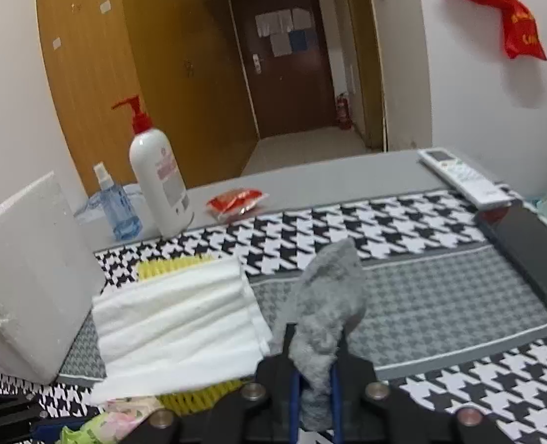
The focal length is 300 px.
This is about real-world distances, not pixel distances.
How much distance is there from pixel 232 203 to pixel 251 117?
3.495 m

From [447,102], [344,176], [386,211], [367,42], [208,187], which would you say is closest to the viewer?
[386,211]

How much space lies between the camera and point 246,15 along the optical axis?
3097 millimetres

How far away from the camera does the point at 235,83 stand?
3074mm

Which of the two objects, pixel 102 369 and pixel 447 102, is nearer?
pixel 102 369

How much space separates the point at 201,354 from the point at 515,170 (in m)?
1.621

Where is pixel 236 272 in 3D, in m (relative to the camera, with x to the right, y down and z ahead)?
(-0.026, 0.034, 0.204)

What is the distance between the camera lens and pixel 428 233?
0.919 ft

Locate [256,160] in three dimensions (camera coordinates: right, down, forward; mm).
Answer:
(-183, -647, 3132)

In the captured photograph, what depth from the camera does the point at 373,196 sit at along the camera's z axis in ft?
1.222

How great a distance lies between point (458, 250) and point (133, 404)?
0.957 feet

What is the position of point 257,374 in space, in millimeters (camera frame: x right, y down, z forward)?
(-6, 46, 83)

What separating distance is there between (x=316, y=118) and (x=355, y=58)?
1.279 m

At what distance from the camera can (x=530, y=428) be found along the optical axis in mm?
95

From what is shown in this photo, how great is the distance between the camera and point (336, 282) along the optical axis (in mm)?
107

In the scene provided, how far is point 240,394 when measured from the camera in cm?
7.2

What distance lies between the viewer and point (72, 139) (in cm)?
140.0

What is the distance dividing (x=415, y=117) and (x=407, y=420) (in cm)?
155.1

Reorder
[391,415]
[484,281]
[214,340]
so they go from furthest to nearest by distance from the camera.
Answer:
1. [484,281]
2. [214,340]
3. [391,415]

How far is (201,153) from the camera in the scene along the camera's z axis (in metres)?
1.975

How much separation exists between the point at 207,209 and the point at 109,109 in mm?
1277

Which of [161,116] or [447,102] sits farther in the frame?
[161,116]

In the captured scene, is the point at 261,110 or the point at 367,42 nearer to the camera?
the point at 367,42
